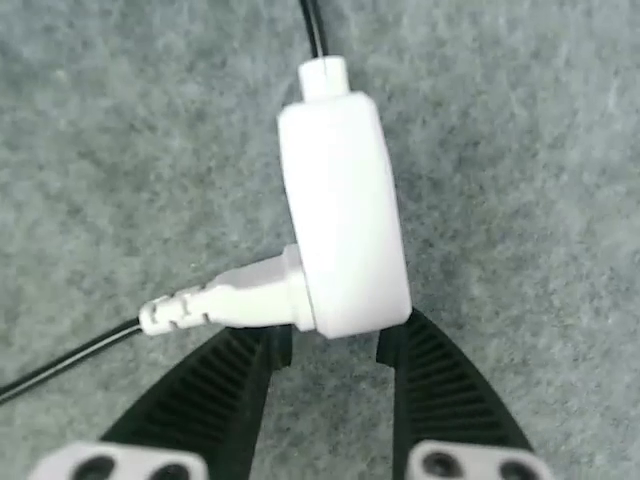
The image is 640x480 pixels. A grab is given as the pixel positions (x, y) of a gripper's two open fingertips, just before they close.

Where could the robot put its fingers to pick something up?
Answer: [[270, 347], [381, 28]]

